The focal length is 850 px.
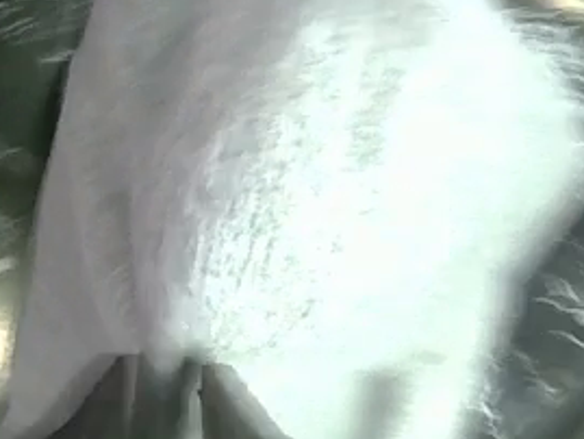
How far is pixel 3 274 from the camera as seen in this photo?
0.284 metres

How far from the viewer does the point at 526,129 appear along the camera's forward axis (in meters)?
0.319

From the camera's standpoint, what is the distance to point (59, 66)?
278mm

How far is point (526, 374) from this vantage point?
347mm

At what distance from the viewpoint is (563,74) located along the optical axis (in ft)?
1.078

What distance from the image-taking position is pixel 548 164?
328mm

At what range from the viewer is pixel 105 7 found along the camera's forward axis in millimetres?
270

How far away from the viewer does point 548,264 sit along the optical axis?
341 millimetres

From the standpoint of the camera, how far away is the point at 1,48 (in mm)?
272
